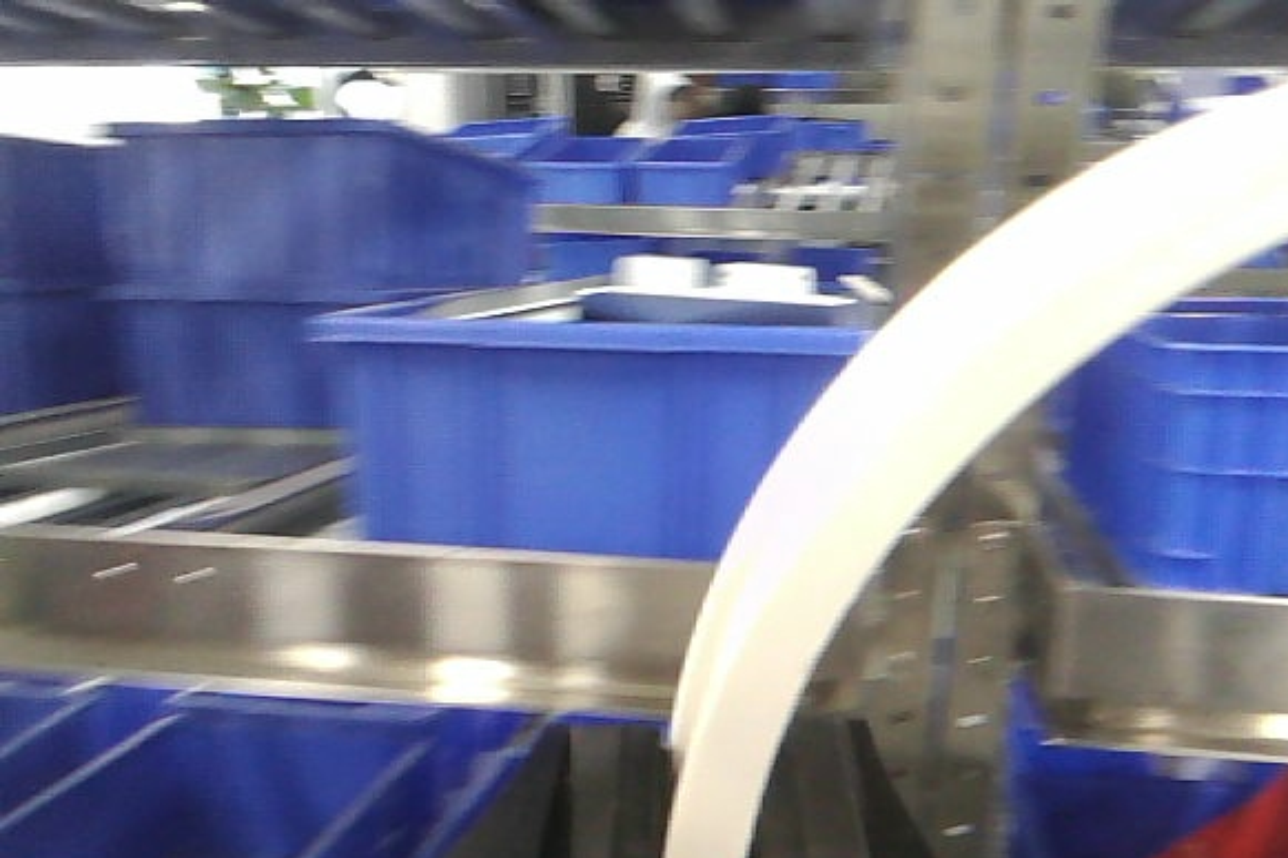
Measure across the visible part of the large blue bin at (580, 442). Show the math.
True size ≈ 15.5 cm
Edges: (573, 550), (589, 322)
Size in the image = √((589 − 573)² + (550 − 322)²) = 229 px
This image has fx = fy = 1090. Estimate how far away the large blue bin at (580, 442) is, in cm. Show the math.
Depth = focal length × true size / size in the image = 1090 × 15.5 / 229 = 73.8 cm
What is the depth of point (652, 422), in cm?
70.2
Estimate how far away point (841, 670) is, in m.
0.728
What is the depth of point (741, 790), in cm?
9.3
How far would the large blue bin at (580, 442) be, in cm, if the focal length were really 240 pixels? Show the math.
Depth = focal length × true size / size in the image = 240 × 15.5 / 229 = 16.2 cm
